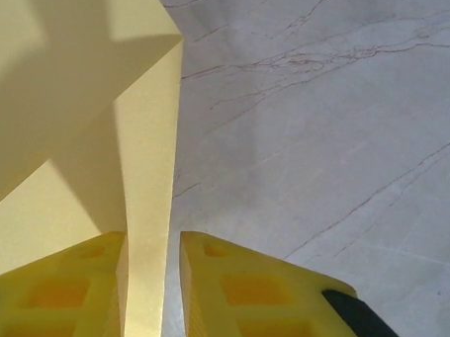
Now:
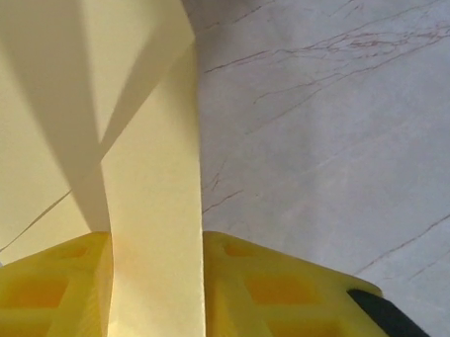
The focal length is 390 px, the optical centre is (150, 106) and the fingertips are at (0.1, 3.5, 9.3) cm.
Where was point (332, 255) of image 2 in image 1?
[274, 237]
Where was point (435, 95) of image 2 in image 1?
[354, 104]
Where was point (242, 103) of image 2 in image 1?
[201, 108]
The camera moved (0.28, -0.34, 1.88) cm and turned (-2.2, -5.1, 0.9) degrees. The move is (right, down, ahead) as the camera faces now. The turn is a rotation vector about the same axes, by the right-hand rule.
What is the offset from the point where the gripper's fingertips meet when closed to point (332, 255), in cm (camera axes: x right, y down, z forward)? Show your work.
Same point in image 1: (274, 237)
Lens distortion: small
Corrected for the turn = (274, 237) rotated by (2.2, 5.1, -0.9) degrees = (314, 222)
Disparity in y = 222 − 255 = -33 px
Pixels from centre = 222 − 106 = 116 px
Depth = (focal length × move down − pixels from centre × move ahead) / disparity = (390 × (-0.34) − 116 × 1.88) / (-33) = (-132.6 − 218.08) / (-33) = -350.68 / (-33) = 10.6 cm
Right of the camera = (x − centre x) × depth / focal length = (332 − 150) × 10.6 / 390 = 4.9 cm
Down from the camera = (y − centre y) × depth / focal length = (255 − 106) × 10.6 / 390 = 4.0 cm
Offset = (right, down, depth) − fingertips = (4.9, 4.0, 10.6) − (0.1, 3.5, 9.3) = (4.8, 0.5, 1.3) cm
Between the fingers? maybe
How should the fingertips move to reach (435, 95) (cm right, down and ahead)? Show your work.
Same point in image 1: (354, 104)
Lens distortion: small
Corrected for the turn = (354, 104) rotated by (2.2, 5.1, -0.9) degrees = (401, 85)
Disparity in x = 401 − 435 = -34 px
Pixels from centre = 401 − 150 = 251 px
Depth = (focal length × move right − pixels from centre × move ahead) / disparity = (390 × 0.28 − 251 × 1.88) / (-34) = (109.2 − 471.88) / (-34) = -362.68 / (-34) = 10.7 cm
Right of the camera = (x − centre x) × depth / focal length = (435 − 150) × 10.7 / 390 = 7.8 cm
Down from the camera = (y − centre y) × depth / focal length = (95 − 106) × 10.7 / 390 = -0.3 cm
Offset = (right, down, depth) − fingertips = (7.8, -0.3, 10.7) − (0.1, 3.5, 9.3) = (7.7, -3.8, 1.4) cm
Between the fingers? no
